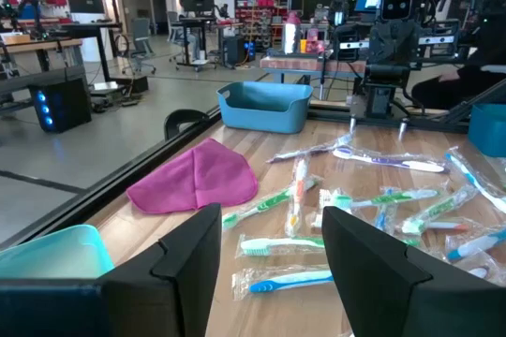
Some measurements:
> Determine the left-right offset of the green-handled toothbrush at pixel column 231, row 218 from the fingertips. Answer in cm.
To line the gripper up with the green-handled toothbrush at pixel column 231, row 218, it needs to move 2.8cm to the left.
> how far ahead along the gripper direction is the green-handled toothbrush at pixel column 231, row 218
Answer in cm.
The axial distance from the jaws to the green-handled toothbrush at pixel column 231, row 218 is 24.3cm.
